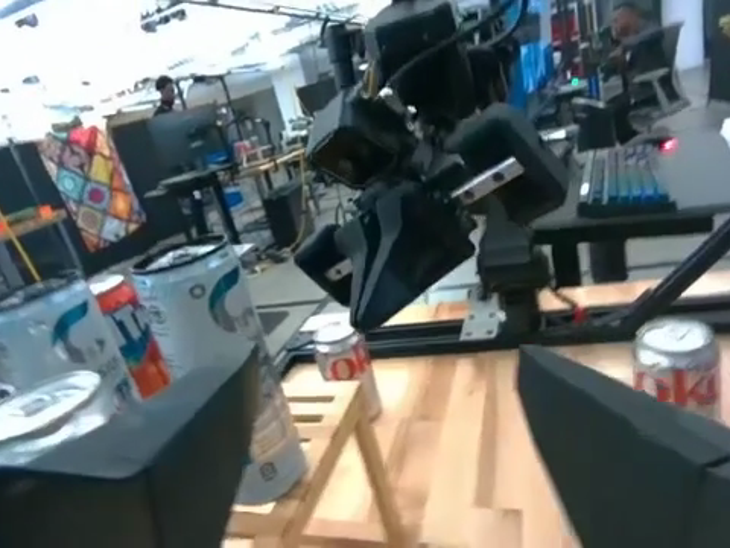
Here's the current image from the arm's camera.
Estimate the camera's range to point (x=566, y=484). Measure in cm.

It's 8.8cm away.

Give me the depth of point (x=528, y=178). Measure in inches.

That's 10.3in.

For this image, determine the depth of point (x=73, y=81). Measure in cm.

About 466.2cm.

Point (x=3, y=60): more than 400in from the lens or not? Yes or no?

no

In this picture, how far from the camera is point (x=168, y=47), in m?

Around 4.860m.

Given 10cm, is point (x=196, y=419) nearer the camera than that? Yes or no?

yes

